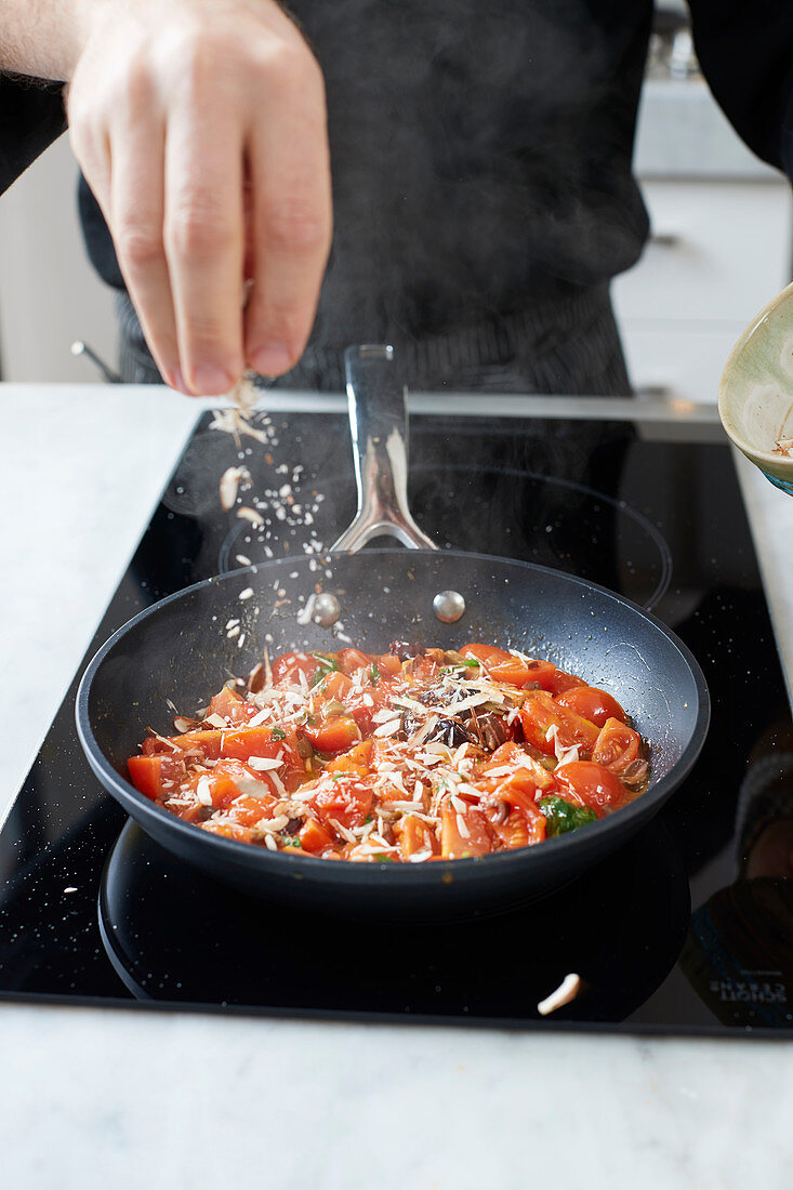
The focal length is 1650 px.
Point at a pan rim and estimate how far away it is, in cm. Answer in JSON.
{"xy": [370, 871], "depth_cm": 55.4}
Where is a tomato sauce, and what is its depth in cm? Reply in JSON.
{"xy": [397, 757], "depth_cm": 67.2}
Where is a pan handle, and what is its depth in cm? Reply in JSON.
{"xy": [379, 451], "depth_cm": 82.1}
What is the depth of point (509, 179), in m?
1.02
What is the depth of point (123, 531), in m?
0.88
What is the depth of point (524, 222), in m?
1.02
